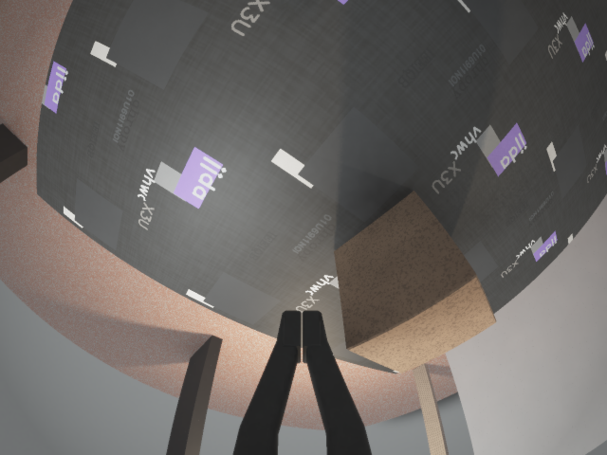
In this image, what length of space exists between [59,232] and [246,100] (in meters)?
2.028

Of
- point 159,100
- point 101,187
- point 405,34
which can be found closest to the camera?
point 405,34

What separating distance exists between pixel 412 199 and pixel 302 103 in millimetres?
90

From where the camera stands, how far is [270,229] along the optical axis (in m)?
0.171

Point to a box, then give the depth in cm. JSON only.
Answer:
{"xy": [408, 289], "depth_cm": 11.0}

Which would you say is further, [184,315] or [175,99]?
[184,315]

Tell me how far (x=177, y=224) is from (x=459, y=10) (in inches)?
9.51

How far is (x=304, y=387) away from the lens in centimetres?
227.3

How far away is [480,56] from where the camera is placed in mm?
97

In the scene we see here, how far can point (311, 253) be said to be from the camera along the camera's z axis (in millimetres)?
183

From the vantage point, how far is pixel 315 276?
196 millimetres

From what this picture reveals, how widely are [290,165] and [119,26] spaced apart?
15.4cm

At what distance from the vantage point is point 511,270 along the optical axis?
20.0 cm

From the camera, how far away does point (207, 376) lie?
1390 millimetres

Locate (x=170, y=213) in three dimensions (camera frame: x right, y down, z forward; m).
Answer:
(-0.099, -0.010, 0.164)

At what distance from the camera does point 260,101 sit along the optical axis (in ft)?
0.403

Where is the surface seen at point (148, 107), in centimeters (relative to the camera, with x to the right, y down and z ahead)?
(-9.7, -7.5, 12.0)

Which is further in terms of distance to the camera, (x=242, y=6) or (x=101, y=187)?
(x=101, y=187)
